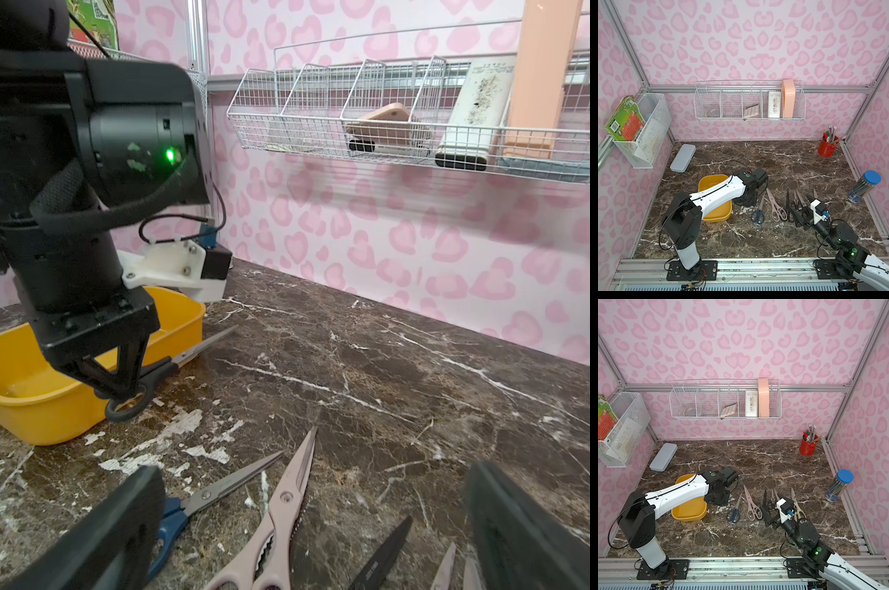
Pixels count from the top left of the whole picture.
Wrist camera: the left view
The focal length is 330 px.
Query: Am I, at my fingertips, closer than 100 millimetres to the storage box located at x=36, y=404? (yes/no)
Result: No.
